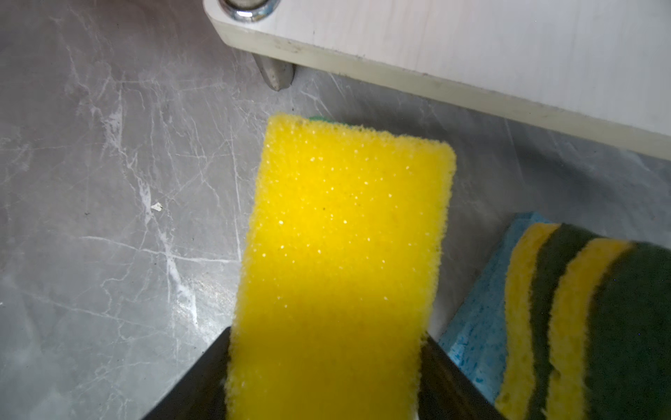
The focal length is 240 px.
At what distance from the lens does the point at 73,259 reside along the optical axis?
170 mm

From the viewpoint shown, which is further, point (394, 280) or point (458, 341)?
point (458, 341)

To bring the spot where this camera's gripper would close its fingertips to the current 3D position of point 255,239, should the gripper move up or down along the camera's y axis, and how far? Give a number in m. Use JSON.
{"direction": "up", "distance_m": 0.039}

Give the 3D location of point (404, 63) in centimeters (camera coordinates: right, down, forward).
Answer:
(3.6, -6.0, 10.9)

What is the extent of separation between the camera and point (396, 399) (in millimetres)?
79

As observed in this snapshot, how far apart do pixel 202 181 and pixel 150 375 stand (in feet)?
0.43

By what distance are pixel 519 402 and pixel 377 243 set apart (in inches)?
4.64

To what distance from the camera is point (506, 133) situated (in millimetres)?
172

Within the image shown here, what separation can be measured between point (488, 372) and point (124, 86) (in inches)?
11.88

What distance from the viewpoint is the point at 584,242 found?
11.2 cm

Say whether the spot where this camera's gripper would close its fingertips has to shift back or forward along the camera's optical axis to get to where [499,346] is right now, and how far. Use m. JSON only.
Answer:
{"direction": "forward", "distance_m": 0.038}

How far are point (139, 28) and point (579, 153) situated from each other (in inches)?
13.44

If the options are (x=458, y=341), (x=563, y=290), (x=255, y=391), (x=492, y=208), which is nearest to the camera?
(x=255, y=391)

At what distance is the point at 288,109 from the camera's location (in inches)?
6.91

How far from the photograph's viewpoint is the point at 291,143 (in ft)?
0.27

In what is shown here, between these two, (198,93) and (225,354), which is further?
(198,93)

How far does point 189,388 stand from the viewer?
6.6 centimetres

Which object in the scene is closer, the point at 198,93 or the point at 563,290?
the point at 563,290

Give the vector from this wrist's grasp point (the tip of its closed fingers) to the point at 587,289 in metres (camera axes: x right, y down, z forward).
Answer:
(0.109, -0.017, 0.003)

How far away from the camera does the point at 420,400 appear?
83mm

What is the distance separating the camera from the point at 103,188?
6.83 inches

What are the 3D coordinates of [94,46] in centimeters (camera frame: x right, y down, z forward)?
(-18.1, -11.4, 18.2)

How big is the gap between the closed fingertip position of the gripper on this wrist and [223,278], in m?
0.10

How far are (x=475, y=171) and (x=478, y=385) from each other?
12.5cm

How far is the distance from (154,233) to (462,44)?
21.6 cm

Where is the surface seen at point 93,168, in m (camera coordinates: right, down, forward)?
(-0.174, -0.024, 0.175)

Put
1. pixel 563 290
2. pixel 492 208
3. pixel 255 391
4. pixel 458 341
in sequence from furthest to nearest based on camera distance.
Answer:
pixel 492 208
pixel 458 341
pixel 563 290
pixel 255 391
